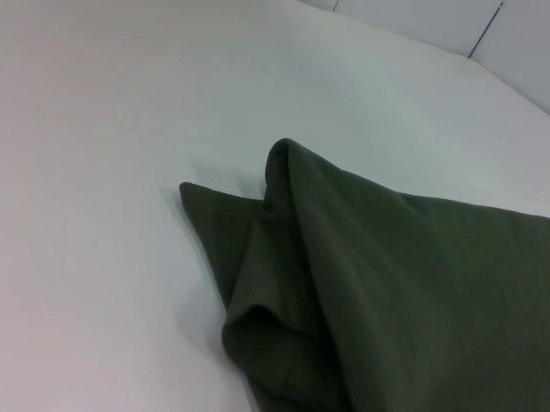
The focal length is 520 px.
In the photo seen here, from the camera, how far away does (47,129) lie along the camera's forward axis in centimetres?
33.4

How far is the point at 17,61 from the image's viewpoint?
1.271ft

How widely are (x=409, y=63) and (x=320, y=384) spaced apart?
783 mm

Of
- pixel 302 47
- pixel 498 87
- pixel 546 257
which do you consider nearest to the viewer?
pixel 546 257

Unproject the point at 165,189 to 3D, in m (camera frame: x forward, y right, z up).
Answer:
(0.331, -0.066, 0.013)

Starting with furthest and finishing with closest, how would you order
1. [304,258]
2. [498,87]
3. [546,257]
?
[498,87] > [546,257] > [304,258]

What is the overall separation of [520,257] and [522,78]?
0.781 m

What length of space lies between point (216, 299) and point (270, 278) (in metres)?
0.030

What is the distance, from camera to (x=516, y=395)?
297 millimetres

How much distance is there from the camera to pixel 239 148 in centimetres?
41.2

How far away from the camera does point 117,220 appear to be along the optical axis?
0.291 metres

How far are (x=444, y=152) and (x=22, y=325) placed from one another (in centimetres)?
49.9

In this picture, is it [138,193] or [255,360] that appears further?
[138,193]

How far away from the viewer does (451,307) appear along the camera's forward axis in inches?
13.38

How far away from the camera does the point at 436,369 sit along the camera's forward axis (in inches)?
11.07

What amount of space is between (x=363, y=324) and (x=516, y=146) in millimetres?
583

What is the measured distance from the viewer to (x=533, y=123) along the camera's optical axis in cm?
91.7

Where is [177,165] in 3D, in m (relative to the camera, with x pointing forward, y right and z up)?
(0.359, -0.063, 0.030)

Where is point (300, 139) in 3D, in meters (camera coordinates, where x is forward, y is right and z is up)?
(0.472, 0.028, 0.063)

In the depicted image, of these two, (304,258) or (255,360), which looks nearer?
(255,360)

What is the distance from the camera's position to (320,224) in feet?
1.037

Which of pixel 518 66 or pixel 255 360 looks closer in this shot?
pixel 255 360

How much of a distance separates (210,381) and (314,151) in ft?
0.894
